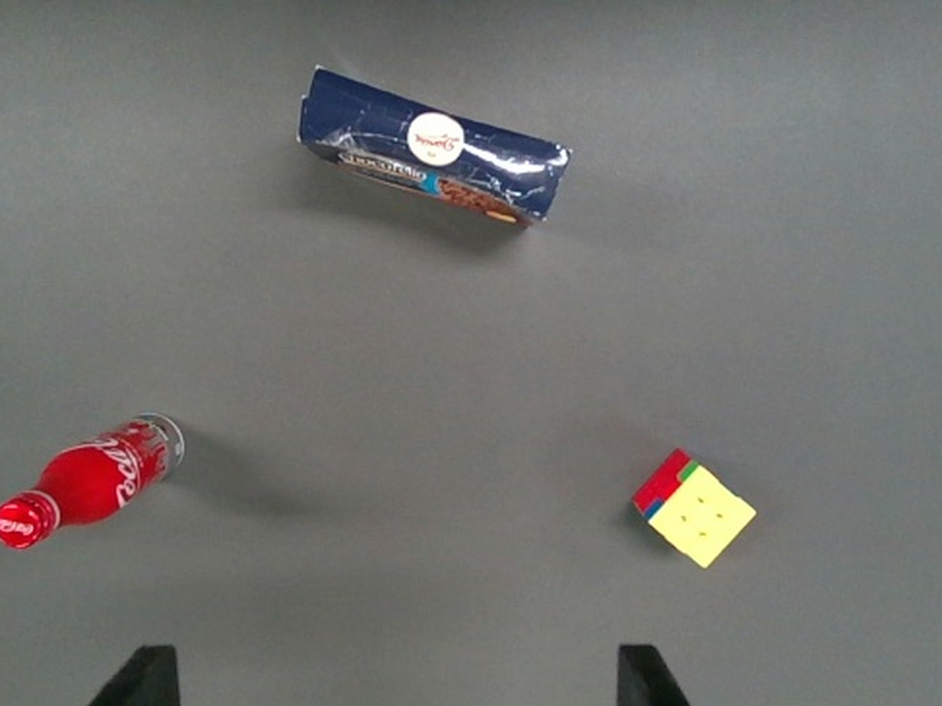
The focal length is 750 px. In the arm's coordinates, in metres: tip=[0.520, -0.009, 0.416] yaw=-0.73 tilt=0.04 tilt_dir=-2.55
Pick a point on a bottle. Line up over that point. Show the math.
Bottle: pixel (99, 474)
Where the gripper would land: (432, 378)
Gap right in the image ≈ -0.209 m
Gap up in the image ≈ -0.041 m
Image right, in the arm's axes = (cos(yaw), sin(yaw)) = (cos(-0.73), sin(-0.73)) = (0.745, -0.667)
Image up, in the arm's axes = (-sin(yaw), cos(yaw)) = (0.667, 0.745)
Move = gap right · image right + gap up · image up = -0.209 · (0.745, -0.667) + (-0.041) · (0.667, 0.745) = (-0.183, 0.109) m
Target = tip + move = (0.520, -0.009) + (-0.183, 0.109) = (0.337, 0.100) m
Length of the move = √((-0.183)² + 0.109²) = 0.213 m
Lined up already (within 0.02 m)? 0.213 ≥ 0.02, so no
